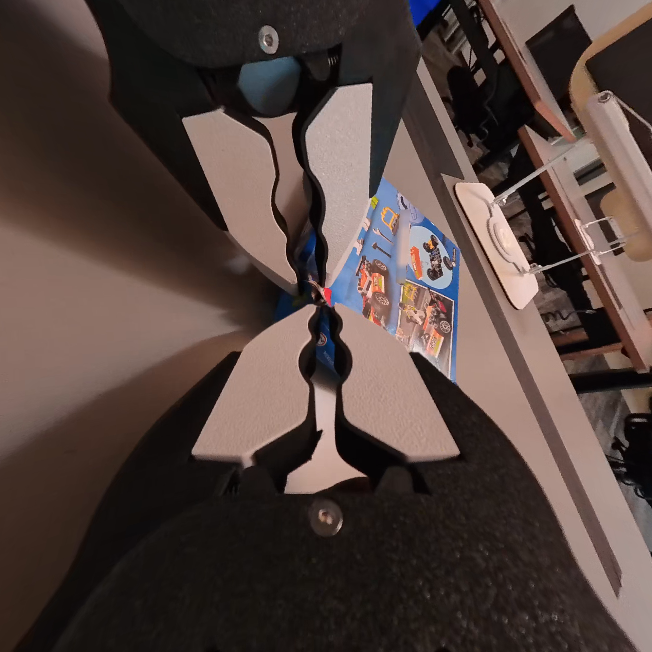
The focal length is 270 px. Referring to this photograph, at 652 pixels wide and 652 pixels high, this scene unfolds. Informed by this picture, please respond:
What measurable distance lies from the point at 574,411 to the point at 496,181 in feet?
11.933

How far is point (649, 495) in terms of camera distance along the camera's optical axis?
1.525m

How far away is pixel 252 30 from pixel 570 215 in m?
1.653

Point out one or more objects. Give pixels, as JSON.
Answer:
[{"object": "packet", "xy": [416, 289]}]

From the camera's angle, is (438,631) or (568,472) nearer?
(438,631)

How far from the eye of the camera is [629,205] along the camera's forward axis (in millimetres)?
344

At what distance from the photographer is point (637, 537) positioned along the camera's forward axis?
1.406ft

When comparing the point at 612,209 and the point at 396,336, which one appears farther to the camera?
the point at 612,209

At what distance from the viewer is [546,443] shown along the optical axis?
34.7 centimetres

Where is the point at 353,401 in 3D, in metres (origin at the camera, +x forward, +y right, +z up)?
(0.077, 0.008, -0.021)

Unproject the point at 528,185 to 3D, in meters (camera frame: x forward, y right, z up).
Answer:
(1.381, 1.021, 0.707)

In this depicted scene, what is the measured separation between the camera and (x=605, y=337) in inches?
49.79

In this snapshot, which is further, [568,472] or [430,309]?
[568,472]

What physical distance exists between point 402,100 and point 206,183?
79 mm

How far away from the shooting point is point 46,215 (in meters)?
0.129

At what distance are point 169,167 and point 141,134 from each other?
11 mm

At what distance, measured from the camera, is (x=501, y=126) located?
1.503 m

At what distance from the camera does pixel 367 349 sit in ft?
0.318
